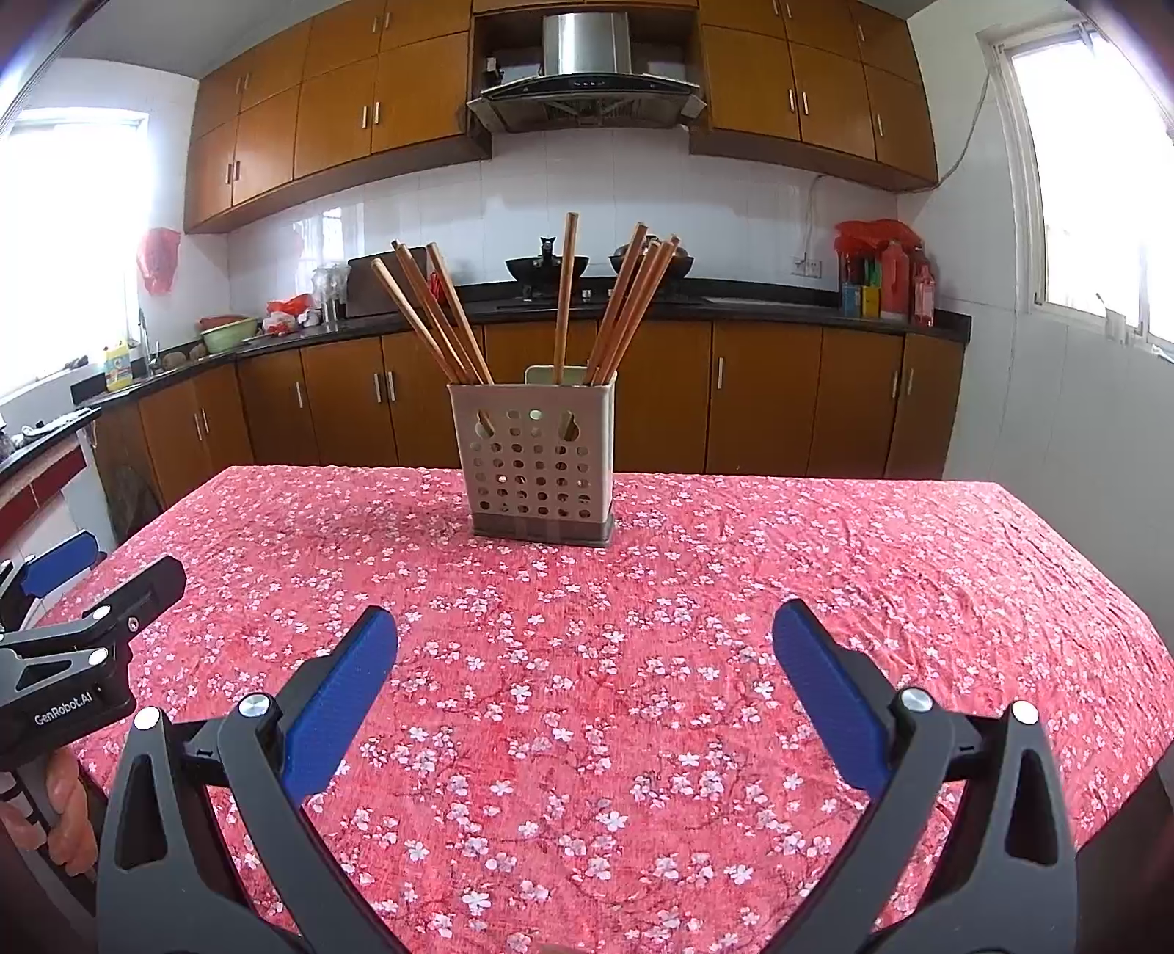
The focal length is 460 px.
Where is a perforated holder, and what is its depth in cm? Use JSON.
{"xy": [536, 442], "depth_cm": 34.9}
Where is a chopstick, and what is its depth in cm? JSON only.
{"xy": [633, 253], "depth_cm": 24.5}
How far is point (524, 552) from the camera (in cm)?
37.5
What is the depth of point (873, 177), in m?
1.39
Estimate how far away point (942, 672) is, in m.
0.21
